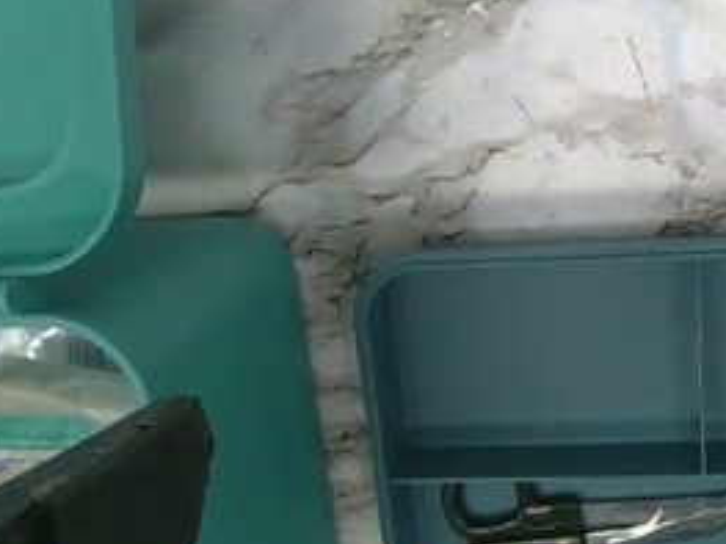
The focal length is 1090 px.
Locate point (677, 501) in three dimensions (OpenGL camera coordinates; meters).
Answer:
(0.109, -0.080, -0.366)

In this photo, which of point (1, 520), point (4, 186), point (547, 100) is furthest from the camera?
point (547, 100)

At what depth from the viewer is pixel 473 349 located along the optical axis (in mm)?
371

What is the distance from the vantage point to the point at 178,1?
364 mm

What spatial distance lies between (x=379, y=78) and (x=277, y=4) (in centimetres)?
4.0

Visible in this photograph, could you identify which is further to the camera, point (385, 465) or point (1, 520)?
point (385, 465)

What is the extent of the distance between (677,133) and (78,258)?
182 mm

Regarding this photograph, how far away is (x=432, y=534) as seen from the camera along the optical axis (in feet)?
1.294

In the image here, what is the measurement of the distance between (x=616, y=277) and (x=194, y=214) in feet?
0.474

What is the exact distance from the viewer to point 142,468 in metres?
0.132

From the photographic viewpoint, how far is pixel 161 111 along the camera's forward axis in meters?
0.376

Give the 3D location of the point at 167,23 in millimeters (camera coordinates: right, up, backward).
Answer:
(-62, 80, -367)

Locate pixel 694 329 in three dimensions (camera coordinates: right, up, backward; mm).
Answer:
(110, -19, -349)

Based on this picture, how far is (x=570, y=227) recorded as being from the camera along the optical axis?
0.351 metres

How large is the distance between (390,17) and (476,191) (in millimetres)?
61

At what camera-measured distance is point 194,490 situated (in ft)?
0.490

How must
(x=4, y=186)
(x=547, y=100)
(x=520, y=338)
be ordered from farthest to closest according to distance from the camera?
1. (x=520, y=338)
2. (x=547, y=100)
3. (x=4, y=186)

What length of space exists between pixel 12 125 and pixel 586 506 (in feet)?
0.720

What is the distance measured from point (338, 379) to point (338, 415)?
0.045ft

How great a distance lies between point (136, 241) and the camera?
13.39 inches

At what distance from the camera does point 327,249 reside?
37.5 cm

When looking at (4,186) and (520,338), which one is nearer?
(4,186)
